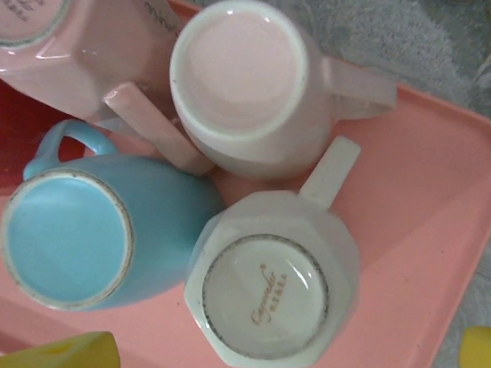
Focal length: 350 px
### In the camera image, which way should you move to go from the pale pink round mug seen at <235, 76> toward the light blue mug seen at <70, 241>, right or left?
left

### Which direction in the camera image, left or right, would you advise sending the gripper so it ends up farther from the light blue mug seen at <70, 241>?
right

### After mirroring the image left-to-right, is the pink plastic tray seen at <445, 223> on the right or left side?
left

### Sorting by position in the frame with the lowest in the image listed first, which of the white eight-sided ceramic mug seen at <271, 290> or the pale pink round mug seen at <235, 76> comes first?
the white eight-sided ceramic mug

